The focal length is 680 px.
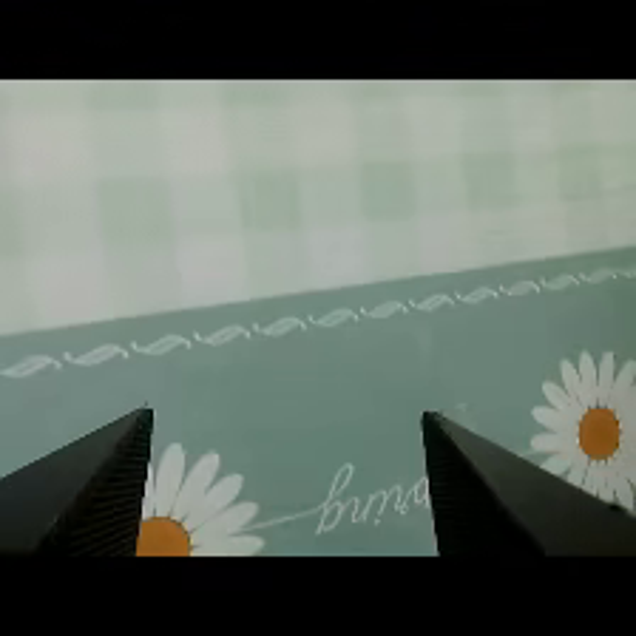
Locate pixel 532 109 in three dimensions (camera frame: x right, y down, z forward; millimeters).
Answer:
(165, -154, 477)

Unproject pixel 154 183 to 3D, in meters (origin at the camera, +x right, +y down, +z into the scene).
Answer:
(-0.079, -0.081, 0.379)

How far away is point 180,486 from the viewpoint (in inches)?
14.73

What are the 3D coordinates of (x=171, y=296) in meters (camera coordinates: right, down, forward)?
(-0.069, -0.018, 0.380)

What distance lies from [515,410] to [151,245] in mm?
264

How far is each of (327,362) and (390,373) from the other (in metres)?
0.044

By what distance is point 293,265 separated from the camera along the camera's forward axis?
40.7 centimetres

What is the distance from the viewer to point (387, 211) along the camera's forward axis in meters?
0.432

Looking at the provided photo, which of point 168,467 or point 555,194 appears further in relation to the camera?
point 555,194

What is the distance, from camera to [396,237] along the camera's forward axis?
43.4cm

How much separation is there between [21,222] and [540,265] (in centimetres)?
33.6

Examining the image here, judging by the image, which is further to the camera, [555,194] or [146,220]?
[555,194]

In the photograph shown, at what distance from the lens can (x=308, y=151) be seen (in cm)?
41.3

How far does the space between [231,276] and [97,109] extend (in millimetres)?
116

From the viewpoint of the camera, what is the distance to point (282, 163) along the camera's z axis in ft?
1.335

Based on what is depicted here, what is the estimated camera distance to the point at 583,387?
1.593 ft

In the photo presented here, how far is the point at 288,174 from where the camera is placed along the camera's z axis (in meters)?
0.408

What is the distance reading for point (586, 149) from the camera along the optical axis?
49.4 centimetres

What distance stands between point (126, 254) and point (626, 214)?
36.6 centimetres

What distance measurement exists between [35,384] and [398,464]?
0.720ft
